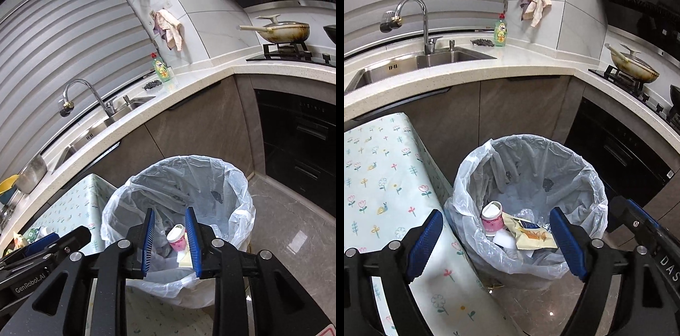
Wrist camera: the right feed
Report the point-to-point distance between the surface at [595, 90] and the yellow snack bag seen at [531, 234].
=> 699 millimetres
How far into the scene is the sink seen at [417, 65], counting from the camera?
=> 658 millimetres
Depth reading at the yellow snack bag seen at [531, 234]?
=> 341 millimetres
